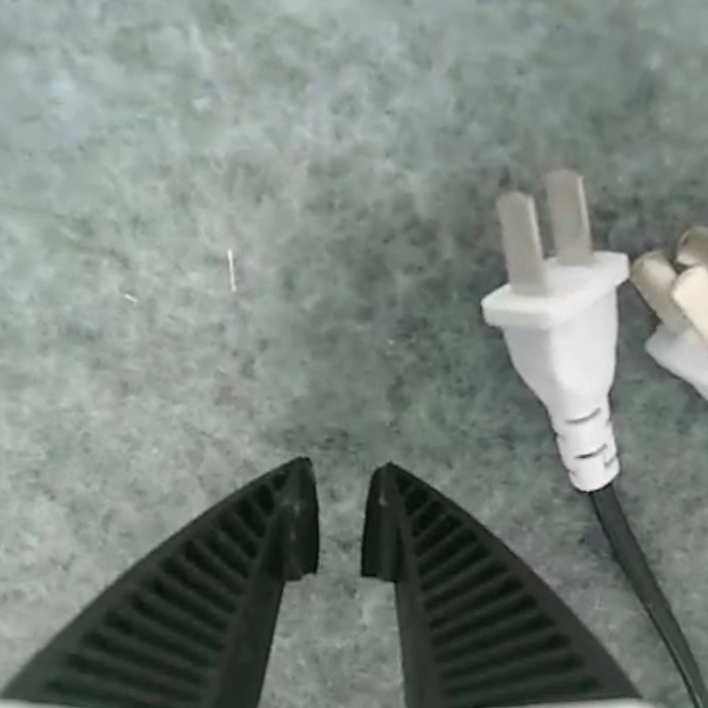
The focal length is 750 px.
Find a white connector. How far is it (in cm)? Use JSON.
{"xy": [553, 310], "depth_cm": 11.3}
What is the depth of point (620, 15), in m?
0.124
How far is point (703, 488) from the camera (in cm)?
13.8
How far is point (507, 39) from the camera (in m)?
0.124
